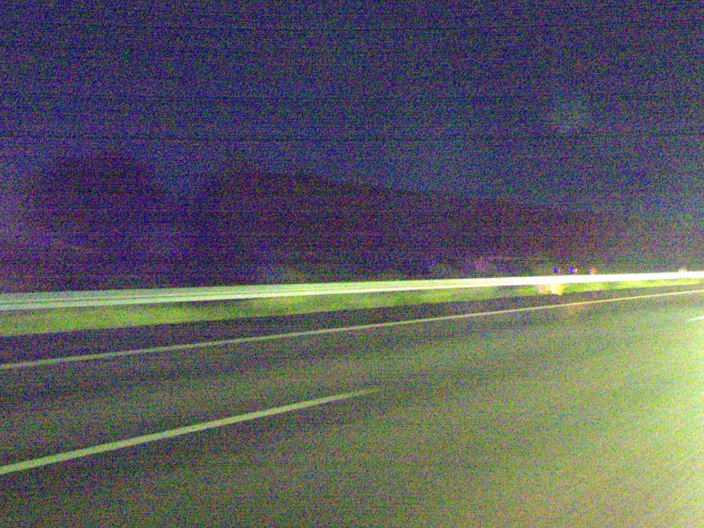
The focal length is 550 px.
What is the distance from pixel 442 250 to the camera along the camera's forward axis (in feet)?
93.0

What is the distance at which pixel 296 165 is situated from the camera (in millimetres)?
49460

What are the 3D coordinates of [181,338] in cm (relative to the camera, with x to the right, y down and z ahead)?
(-300, 126, 951)

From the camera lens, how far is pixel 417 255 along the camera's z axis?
88.1 ft

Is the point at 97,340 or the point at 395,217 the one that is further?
the point at 395,217

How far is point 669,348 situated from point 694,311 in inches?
312

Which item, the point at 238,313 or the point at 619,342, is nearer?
the point at 619,342

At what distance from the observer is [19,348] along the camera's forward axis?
27.4 feet

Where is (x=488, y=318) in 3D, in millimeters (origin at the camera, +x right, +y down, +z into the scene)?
(3270, 1246, 13358)

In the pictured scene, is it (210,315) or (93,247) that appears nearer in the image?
(210,315)

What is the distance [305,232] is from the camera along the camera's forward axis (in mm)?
22300

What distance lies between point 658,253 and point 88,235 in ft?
151

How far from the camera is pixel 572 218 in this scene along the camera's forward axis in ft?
122

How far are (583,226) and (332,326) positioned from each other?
31.3 meters

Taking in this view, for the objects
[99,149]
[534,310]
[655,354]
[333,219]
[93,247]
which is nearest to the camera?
[655,354]

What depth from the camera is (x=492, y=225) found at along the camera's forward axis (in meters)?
31.2

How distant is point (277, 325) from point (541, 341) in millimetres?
5192

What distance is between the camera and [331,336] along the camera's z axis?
1018cm

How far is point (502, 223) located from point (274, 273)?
17.0 meters

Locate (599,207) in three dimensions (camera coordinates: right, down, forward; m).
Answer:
(17.83, -3.95, 40.49)

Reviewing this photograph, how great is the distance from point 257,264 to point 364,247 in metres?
6.02

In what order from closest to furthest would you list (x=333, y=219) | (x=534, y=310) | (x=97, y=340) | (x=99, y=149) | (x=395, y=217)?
(x=97, y=340), (x=534, y=310), (x=333, y=219), (x=395, y=217), (x=99, y=149)

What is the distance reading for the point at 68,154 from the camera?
40.8 metres
